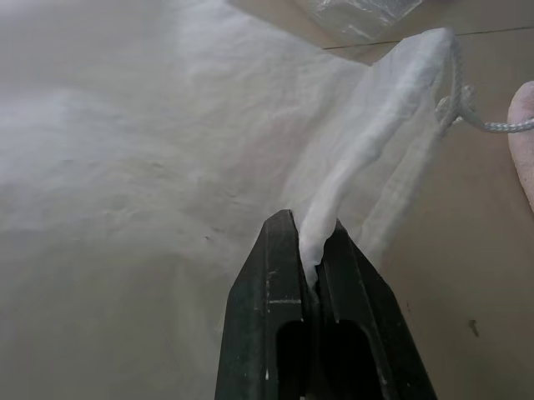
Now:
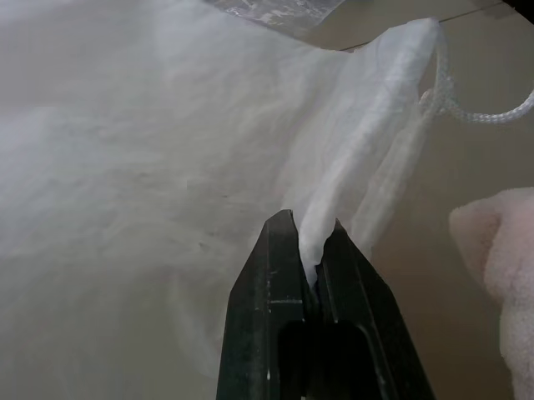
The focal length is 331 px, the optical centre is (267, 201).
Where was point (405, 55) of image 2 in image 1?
moved
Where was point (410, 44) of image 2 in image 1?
moved
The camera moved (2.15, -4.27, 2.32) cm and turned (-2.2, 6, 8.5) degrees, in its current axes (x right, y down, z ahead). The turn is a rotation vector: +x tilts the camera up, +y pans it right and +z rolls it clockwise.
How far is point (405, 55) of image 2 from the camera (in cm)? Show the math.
In image 1: it moved, so can't triangulate
Depth by eye ≈ 9.3 cm
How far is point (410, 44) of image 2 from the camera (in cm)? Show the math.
In image 1: it moved, so can't triangulate
Depth by eye ≈ 9.5 cm
